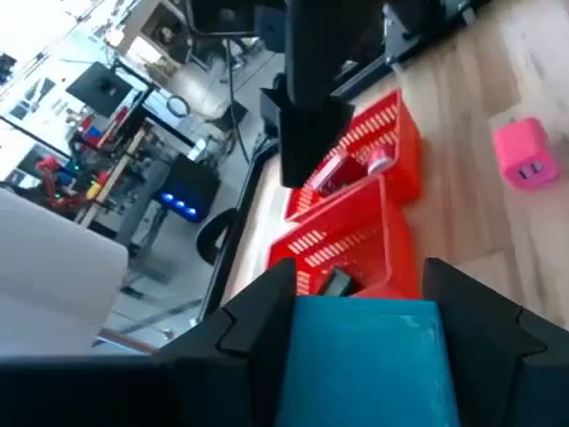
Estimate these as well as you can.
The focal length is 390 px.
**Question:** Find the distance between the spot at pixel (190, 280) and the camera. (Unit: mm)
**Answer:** Close to 2947 mm.

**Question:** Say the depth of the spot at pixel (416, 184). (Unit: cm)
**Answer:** 36.3 cm, roughly.

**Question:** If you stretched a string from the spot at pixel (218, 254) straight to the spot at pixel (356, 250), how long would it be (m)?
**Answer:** roughly 0.293 m

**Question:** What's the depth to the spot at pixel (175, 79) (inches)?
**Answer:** Estimated at 158.8 in.

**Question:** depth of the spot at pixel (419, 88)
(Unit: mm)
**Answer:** The camera is 468 mm from the spot at pixel (419, 88).

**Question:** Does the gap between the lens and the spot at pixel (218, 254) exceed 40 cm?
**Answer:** yes

